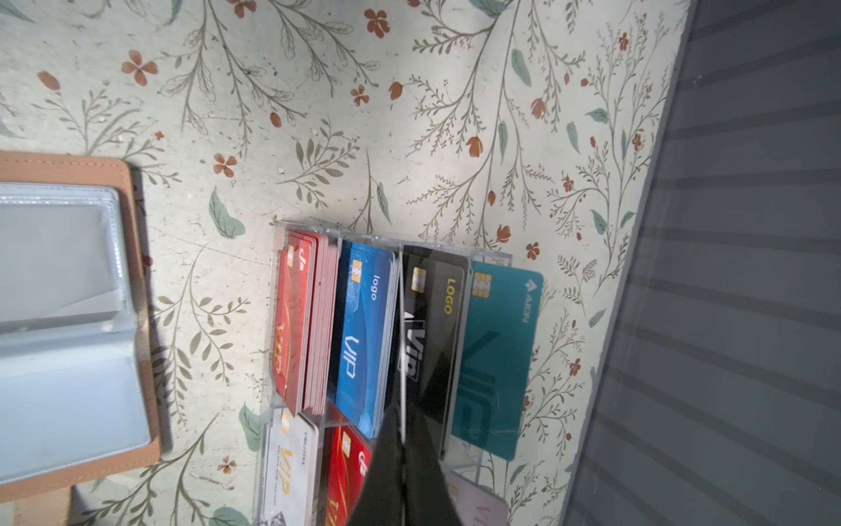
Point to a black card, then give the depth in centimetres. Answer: (436, 310), 14.0 cm
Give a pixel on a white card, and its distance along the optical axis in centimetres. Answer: (287, 465), 17.4 cm
